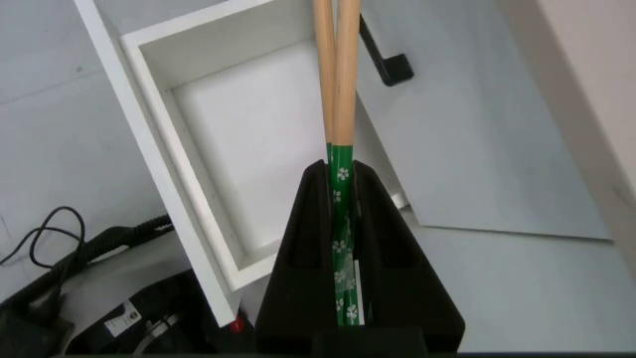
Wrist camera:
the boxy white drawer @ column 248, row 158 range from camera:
518 mm
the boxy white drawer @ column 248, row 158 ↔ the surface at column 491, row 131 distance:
383 mm
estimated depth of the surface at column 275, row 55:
527 mm
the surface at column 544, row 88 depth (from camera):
138 mm
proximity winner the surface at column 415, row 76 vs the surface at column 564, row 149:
the surface at column 564, row 149
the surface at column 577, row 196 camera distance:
163 mm
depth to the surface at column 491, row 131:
200 mm
